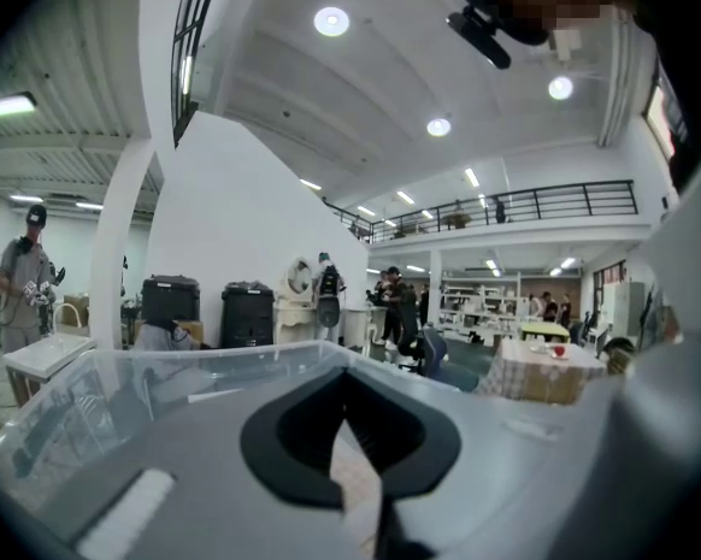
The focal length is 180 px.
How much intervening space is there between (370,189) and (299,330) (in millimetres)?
6681

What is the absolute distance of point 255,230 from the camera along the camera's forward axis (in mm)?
2451

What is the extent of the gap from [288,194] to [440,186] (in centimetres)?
679.4

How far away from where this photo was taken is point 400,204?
8.50 metres

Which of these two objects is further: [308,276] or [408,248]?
[408,248]

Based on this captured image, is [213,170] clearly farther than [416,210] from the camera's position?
No

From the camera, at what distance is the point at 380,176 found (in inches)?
263.78

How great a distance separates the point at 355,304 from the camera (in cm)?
408.5

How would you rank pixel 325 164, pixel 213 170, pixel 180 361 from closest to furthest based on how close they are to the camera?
pixel 180 361 → pixel 213 170 → pixel 325 164

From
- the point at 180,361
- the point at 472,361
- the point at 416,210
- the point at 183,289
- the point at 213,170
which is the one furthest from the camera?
the point at 416,210

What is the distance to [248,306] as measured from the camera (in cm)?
175.8

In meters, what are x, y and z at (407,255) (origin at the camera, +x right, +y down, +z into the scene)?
(1.942, -0.816, 6.000)

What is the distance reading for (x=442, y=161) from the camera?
524.6 cm

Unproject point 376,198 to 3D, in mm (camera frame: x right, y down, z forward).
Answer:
(1258, -3894, 8164)

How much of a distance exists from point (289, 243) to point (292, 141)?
491.2cm

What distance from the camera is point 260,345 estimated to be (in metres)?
1.84

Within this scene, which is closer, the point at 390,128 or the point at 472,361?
the point at 472,361

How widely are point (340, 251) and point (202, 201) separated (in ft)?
8.51

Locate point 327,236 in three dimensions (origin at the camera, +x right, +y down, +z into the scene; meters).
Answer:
(-0.456, -0.854, 3.468)

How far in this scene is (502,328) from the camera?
3.85 meters

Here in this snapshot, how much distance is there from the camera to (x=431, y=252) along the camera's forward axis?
4938mm

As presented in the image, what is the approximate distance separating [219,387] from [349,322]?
313.1cm

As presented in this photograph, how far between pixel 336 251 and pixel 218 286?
226.9 centimetres
